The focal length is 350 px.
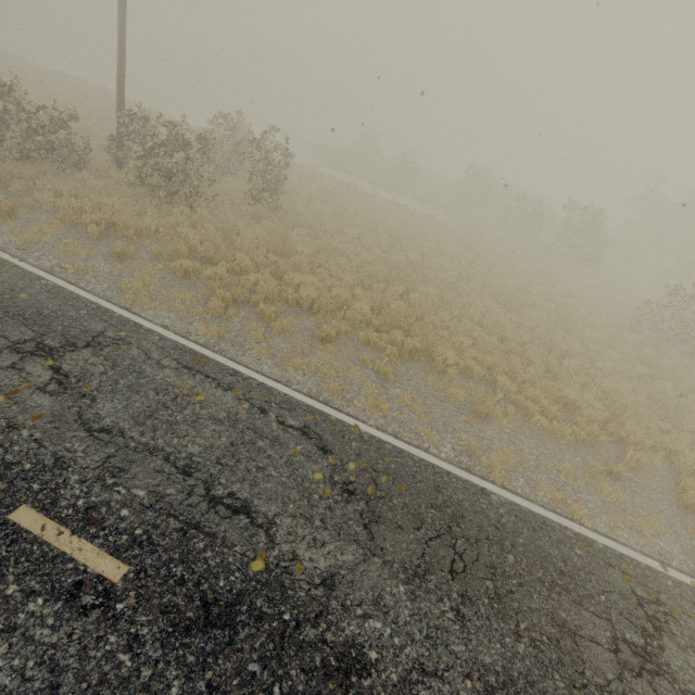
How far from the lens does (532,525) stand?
577 cm

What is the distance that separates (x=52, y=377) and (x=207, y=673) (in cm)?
478

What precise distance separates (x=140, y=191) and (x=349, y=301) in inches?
338

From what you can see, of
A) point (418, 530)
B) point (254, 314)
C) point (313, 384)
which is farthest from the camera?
point (254, 314)

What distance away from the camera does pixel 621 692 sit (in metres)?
4.13

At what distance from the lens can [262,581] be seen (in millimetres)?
4055

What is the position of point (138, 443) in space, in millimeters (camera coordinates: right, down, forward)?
(-3005, 1382, 4996)

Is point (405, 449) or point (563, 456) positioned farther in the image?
point (563, 456)

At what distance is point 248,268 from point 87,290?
159 inches

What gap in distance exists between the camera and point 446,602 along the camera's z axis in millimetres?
4410

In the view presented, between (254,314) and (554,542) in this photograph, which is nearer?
(554,542)

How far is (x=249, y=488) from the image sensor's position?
193 inches

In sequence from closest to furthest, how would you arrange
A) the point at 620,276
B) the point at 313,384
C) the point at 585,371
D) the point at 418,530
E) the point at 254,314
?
the point at 418,530 → the point at 313,384 → the point at 254,314 → the point at 585,371 → the point at 620,276

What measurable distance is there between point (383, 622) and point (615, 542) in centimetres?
460

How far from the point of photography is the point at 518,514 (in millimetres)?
5871

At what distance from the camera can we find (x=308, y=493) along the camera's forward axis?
16.7ft

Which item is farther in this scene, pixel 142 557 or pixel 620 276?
pixel 620 276

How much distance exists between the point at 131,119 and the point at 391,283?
1104cm

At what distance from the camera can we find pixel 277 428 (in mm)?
5918

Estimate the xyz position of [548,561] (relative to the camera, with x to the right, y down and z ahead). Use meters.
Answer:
(3.06, 3.26, 5.28)
